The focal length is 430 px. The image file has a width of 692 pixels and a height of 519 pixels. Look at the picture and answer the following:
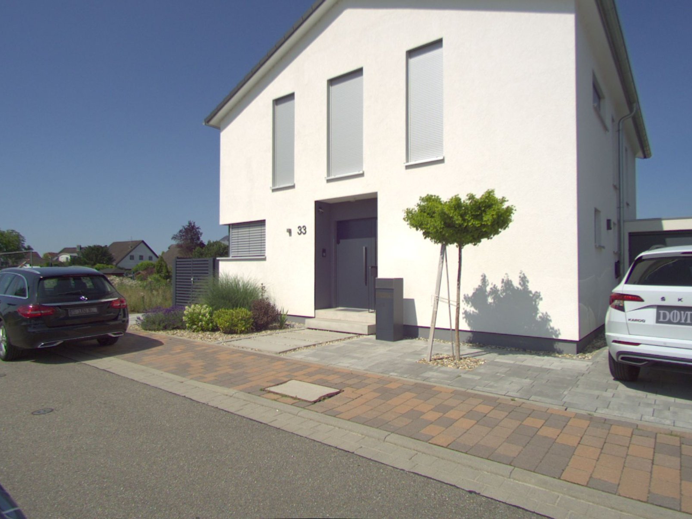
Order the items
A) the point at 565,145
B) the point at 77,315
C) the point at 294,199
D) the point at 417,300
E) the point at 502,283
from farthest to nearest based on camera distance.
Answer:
1. the point at 294,199
2. the point at 417,300
3. the point at 502,283
4. the point at 565,145
5. the point at 77,315

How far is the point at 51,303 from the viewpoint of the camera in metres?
6.27

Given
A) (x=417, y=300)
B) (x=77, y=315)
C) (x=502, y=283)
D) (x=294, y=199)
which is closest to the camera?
(x=77, y=315)

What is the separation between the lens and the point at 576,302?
693cm

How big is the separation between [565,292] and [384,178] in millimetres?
3921

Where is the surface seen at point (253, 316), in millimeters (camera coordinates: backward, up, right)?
(-9423, -1229, -2053)

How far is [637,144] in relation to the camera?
15.1m

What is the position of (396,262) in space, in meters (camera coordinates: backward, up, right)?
(-8.79, -0.06, 1.01)

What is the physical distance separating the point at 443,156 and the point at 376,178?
1.46 m

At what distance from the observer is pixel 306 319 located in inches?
382

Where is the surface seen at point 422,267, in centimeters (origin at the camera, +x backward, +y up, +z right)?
(-845, -15, 146)

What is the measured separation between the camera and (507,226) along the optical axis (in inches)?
237

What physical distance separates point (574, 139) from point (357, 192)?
4.11m

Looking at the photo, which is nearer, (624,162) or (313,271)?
(313,271)

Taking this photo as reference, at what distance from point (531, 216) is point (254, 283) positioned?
6.75m

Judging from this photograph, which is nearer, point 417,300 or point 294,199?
point 417,300

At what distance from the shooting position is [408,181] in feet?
28.4

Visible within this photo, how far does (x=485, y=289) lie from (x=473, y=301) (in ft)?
0.92

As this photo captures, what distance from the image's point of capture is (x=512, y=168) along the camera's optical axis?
750 centimetres

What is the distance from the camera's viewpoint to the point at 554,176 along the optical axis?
7117 mm

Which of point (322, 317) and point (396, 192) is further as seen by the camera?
point (322, 317)

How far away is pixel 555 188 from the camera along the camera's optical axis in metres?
7.13

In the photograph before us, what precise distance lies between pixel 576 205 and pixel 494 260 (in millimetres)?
1486
